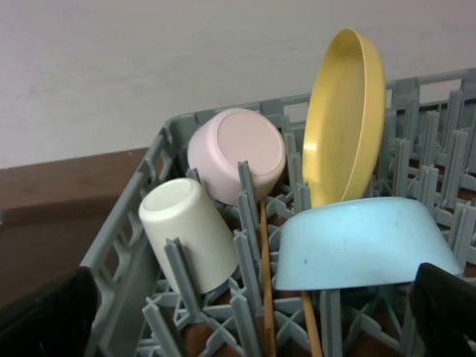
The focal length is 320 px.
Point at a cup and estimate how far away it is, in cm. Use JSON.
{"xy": [178, 214], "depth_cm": 25.1}
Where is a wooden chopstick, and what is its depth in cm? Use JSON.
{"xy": [269, 321], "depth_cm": 24.6}
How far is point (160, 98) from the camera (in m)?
0.584
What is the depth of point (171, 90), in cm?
57.7
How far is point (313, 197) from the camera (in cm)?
36.5
